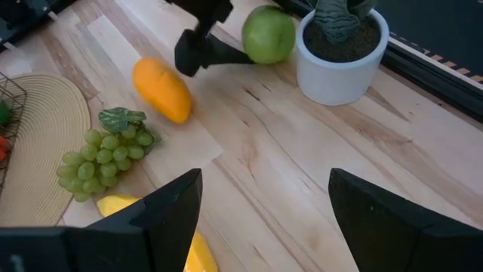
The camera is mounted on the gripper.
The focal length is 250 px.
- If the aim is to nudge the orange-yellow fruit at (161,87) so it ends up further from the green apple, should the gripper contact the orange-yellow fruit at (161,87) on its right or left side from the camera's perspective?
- Right.
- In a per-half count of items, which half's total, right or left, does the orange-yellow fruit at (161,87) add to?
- Left.
